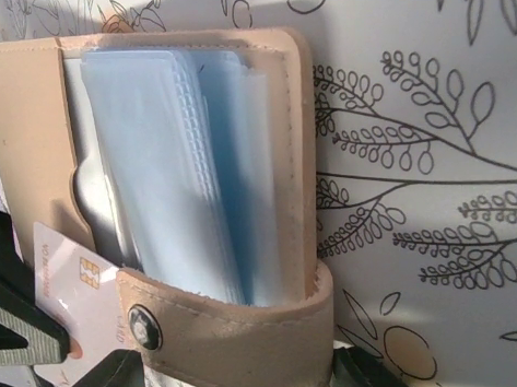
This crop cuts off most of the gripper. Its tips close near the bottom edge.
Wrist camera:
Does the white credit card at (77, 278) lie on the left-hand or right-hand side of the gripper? The white credit card at (77, 278)? left.
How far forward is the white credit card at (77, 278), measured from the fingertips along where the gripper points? Around 64 mm to go.
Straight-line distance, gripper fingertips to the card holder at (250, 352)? It's 15 mm.
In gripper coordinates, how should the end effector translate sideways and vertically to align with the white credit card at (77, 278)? Move 59 mm to the left and 21 mm down.
